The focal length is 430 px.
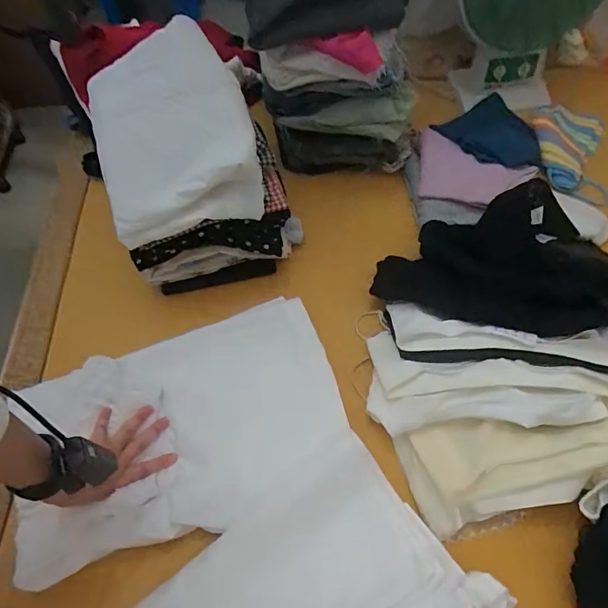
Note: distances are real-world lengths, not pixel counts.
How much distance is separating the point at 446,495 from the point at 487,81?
83.7cm

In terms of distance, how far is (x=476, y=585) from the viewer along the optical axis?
45.1cm

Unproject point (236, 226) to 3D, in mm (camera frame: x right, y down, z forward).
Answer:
(-96, -111, 633)

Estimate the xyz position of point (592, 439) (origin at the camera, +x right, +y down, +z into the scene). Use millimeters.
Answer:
(337, 158, 483)

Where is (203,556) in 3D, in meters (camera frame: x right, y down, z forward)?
(-0.120, 0.303, 0.516)

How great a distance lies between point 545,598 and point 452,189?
63.1 cm

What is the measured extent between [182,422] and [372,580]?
1.032ft

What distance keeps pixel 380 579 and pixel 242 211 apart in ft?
1.605

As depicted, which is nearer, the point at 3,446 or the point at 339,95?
the point at 3,446

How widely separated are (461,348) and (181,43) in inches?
21.55

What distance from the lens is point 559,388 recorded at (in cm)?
51.5

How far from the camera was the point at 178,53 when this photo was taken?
0.587 meters

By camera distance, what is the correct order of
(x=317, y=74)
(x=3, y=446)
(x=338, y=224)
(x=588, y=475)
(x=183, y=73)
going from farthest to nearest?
1. (x=338, y=224)
2. (x=317, y=74)
3. (x=183, y=73)
4. (x=588, y=475)
5. (x=3, y=446)

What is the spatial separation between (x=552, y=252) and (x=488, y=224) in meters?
0.103

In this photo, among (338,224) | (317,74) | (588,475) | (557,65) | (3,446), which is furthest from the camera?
(557,65)

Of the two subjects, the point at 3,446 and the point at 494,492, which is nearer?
the point at 3,446

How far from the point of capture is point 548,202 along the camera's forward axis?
25.24 inches

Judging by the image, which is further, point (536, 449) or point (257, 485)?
point (257, 485)

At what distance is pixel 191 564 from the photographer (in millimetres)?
513

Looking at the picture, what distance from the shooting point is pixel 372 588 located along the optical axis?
0.462 metres

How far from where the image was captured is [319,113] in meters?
0.724

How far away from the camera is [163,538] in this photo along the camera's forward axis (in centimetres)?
52.1

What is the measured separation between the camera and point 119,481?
21.88 inches
